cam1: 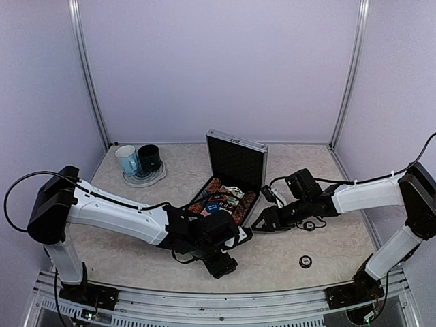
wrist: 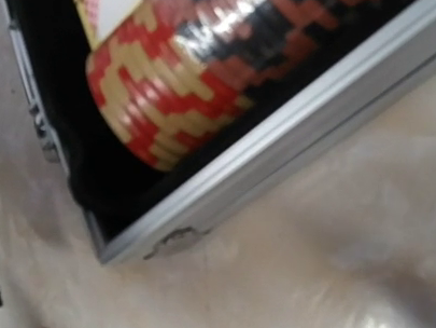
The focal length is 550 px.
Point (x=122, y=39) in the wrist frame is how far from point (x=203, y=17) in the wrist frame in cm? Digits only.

2.5

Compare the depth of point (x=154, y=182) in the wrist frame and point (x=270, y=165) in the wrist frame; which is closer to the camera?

point (x=270, y=165) in the wrist frame

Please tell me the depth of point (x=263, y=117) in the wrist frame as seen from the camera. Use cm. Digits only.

11.8

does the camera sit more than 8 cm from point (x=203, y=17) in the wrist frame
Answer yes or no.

yes

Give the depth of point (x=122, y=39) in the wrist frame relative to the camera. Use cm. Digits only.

12.6

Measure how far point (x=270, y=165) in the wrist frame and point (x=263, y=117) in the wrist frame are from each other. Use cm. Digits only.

1.5

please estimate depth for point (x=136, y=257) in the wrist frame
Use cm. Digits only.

15.5

